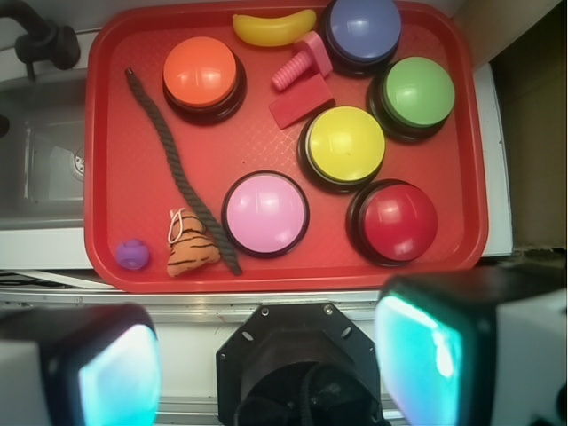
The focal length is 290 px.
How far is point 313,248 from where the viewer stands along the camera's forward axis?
0.969ft

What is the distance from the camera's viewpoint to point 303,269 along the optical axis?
11.61 inches

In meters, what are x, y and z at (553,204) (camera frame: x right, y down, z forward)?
(0.298, -0.013, 0.278)

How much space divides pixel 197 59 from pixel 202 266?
19.8 centimetres

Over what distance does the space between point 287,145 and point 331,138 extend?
4.9 cm

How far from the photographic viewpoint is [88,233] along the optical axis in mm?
282

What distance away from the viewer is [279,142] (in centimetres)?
29.9

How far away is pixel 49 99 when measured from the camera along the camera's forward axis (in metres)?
0.305

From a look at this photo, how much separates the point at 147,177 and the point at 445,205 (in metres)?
0.311

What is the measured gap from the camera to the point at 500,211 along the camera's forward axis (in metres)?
0.319

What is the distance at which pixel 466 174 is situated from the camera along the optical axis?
11.88 inches

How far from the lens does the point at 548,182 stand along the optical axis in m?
0.282

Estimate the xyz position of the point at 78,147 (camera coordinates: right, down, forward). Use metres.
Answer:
(-0.205, -0.075, 0.303)

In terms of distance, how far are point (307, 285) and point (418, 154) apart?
180 millimetres

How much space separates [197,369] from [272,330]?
3.55 inches

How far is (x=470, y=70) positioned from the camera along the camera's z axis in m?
0.306

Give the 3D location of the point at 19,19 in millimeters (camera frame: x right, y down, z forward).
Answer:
(-238, -187, 239)

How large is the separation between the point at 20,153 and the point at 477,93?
1.713 ft
